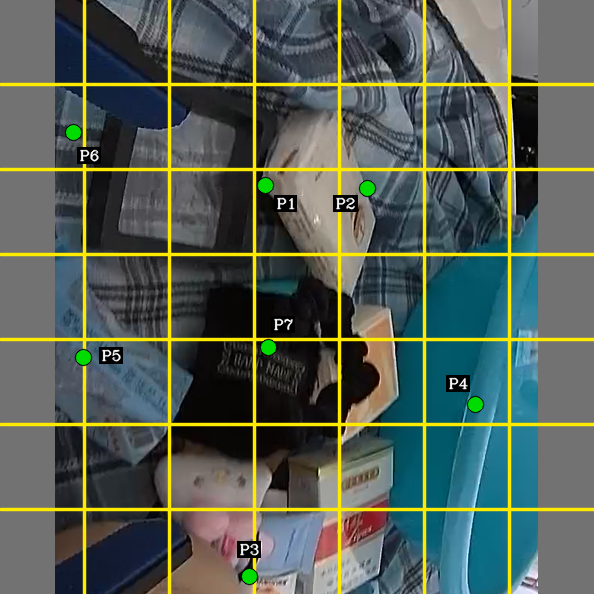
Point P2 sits 0.240 meters from the camera.
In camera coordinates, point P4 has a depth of 0.205 meters.
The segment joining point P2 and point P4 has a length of 0.121 meters.
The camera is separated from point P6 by 0.150 meters.
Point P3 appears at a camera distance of 0.181 meters.
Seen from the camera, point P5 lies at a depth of 0.134 meters.
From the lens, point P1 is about 0.184 meters away.
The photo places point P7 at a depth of 0.170 meters.
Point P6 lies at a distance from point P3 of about 0.194 meters.
